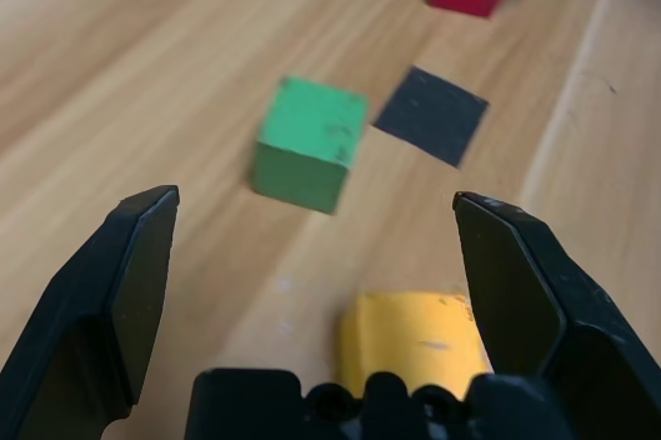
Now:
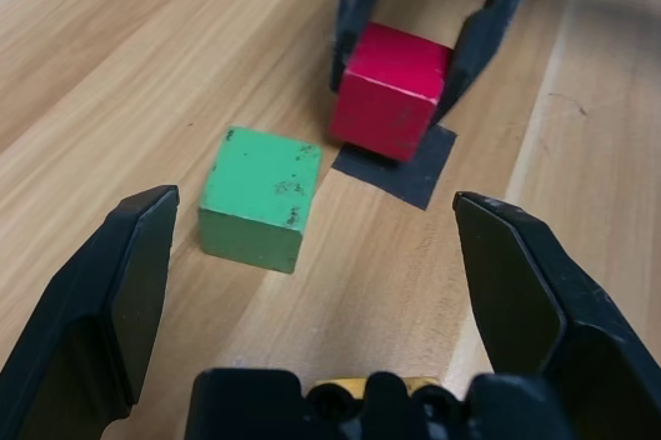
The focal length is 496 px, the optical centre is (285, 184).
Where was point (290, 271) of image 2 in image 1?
[332, 211]
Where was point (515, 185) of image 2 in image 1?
[543, 154]
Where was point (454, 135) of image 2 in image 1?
[486, 103]
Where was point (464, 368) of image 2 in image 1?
hidden
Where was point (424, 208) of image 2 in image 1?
[456, 165]
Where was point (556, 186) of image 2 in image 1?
[583, 155]
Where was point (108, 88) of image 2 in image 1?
[166, 46]
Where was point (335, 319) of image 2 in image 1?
[372, 256]
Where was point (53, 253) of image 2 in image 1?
[117, 184]
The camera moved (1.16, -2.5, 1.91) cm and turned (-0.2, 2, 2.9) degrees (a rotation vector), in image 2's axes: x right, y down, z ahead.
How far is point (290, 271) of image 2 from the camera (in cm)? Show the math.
In image 1: (332, 211)
Lens distortion: small
Without the rotation = (332, 211) rotated by (0.2, -2, -2.9) degrees = (316, 207)
Shift in y = 207 - 271 = -64 px
Pixels from centre = 207 - 184 = 23 px
Depth = (focal length * move down - pixels from centre * move ahead) / shift = (496 * (-2.5) - 23 * 1.91) / (-64) = (-1240 - 43.93) / (-64) = -1283.93 / (-64) = 20.1 cm
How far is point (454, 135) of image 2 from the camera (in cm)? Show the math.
In image 1: (486, 103)
Lens distortion: small
Without the rotation = (486, 103) rotated by (0.2, -2, -2.9) degrees = (462, 93)
Shift in y = 93 - 135 = -42 px
Pixels from centre = 93 - 184 = -91 px
Depth = (focal length * move down - pixels from centre * move ahead) / shift = (496 * (-2.5) - (-91) * 1.91) / (-42) = (-1240 - (-173.81)) / (-42) = -1066.19 / (-42) = 25.4 cm
